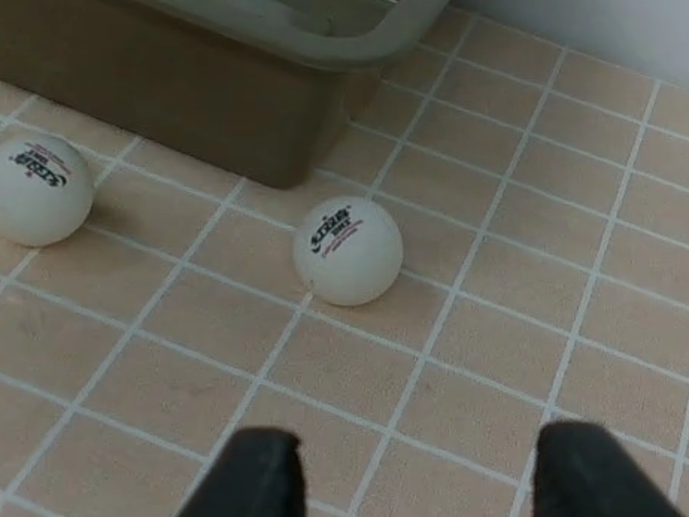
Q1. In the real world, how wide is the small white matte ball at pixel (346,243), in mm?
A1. 38 mm

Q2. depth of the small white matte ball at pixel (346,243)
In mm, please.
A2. 473 mm

